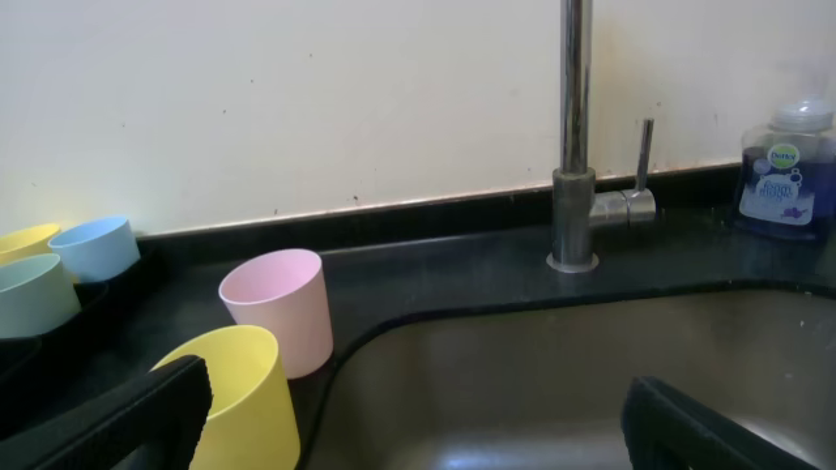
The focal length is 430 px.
[request] With y measured upward from the image's bottom edge, is the y of the faucet at (x=574, y=157) greater than the y of the pale pink cup at (x=277, y=307)?
[reply] Yes.
[request] If a sheet slid horizontally across the camera's lens and covered the faucet at (x=574, y=157) before the pale pink cup at (x=277, y=307), which side did it come in from, right or left?
[reply] Right.
[request] From the camera's view, which side of the pale pink cup at (x=277, y=307) should I push, left or right, to slide it away from the faucet at (x=574, y=157)?
[reply] Right.
